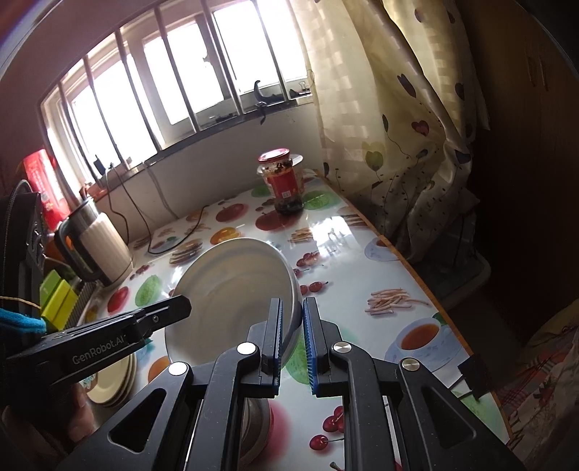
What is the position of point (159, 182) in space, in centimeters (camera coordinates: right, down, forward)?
(-41.5, -20.3, 60.7)

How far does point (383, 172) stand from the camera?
0.485 m

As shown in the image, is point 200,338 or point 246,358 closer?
point 246,358

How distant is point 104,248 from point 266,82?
0.676 meters

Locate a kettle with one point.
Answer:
[98, 250]

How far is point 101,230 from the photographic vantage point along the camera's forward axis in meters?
0.420

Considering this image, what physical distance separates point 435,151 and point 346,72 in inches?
11.57

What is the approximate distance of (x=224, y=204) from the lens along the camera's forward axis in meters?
0.631

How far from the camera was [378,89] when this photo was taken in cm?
41.6

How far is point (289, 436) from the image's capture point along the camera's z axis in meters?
0.166

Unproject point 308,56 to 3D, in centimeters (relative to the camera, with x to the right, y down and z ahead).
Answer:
(4.9, -48.1, 41.1)

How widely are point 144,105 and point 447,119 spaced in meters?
0.797

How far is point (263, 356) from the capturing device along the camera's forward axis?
7.6 centimetres

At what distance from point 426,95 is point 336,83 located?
0.698 feet

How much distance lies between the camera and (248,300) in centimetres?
16.3

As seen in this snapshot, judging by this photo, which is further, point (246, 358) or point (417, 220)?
point (417, 220)

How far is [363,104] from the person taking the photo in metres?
0.405

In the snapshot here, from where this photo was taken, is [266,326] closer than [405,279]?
Yes
